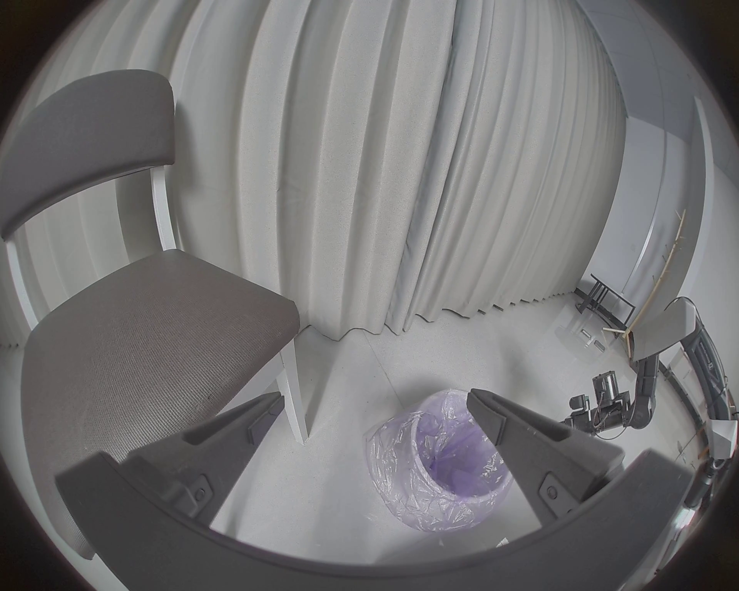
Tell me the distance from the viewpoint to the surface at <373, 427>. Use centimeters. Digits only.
51.0
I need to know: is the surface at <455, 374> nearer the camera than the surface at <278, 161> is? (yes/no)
no
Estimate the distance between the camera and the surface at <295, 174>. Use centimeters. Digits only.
42.5
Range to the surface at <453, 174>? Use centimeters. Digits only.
52.4
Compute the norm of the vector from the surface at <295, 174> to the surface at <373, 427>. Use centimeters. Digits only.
71.1
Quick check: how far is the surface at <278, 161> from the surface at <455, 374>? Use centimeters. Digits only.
89.2
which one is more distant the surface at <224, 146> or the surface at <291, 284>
surface at <291, 284>
